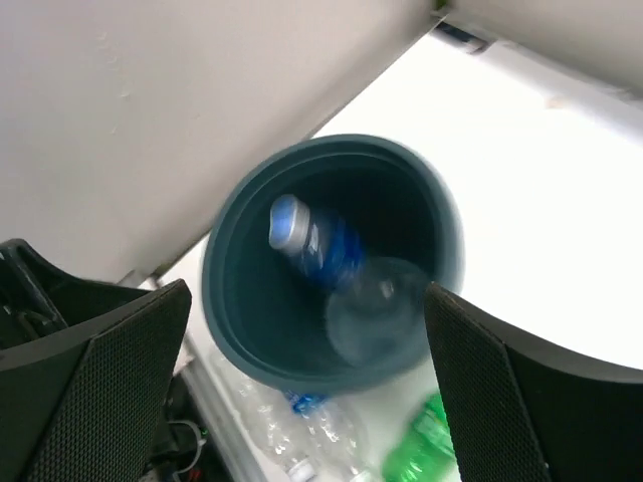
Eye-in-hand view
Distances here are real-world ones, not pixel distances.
The vector from pixel [168, 93] to pixel [225, 75] has a length of 0.09m.
The real-world distance between pixel [161, 448] and pixel [470, 413] is approximately 0.46m.
Comparing how far pixel [225, 75] and pixel [201, 205] are from the camera, the nearer is pixel [225, 75].
The camera depth at pixel [161, 448] is 0.45m.
From where the picture was taken, pixel [470, 413] is about 0.10m away.
Pixel [476, 89] is at a depth of 0.61m.
The distance between the lens and pixel [168, 93] is 0.54m.
